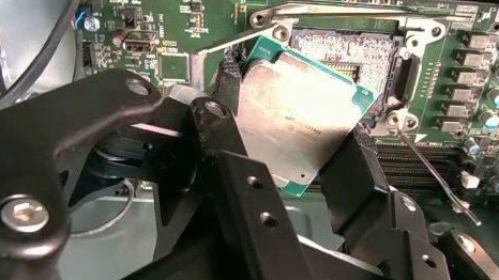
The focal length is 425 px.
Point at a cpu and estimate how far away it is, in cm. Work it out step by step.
Position in the image: (300, 114)
Edges: (244, 75), (337, 147)
Span in pixels = √((337 - 244)² + (147 - 75)²) = 118 px
Actual span ≈ 4.1 cm
Depth = focal length · actual span / span in pixels = 425 · 4.1 / 118 = 14.8 cm
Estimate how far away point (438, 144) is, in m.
0.26
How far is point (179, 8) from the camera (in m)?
0.22
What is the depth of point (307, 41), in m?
0.22
